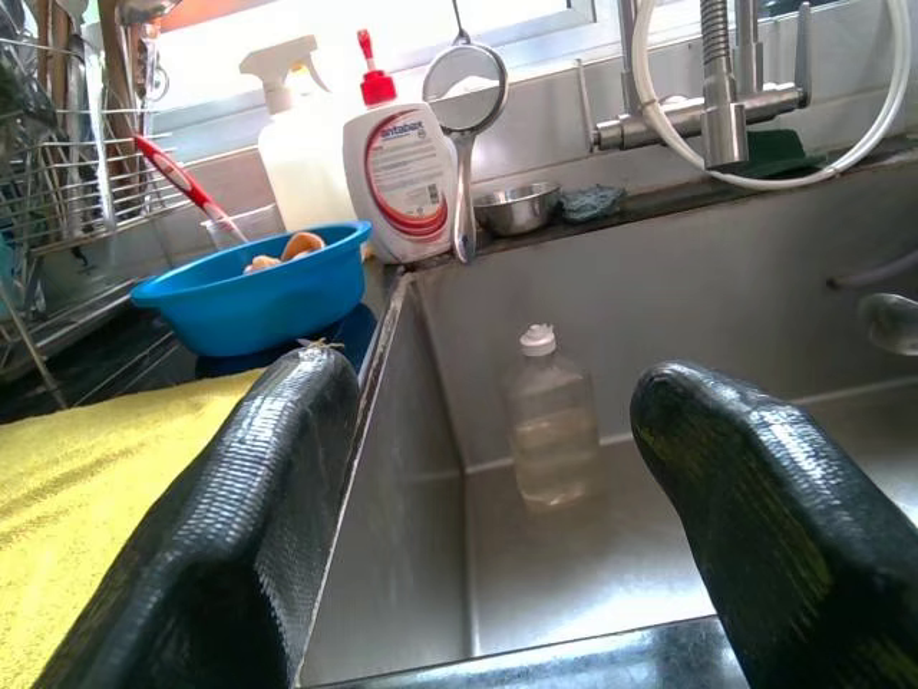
The bottle has a width of 7.7 cm.
In camera coordinates, the bottle has a depth of 49.5 cm.
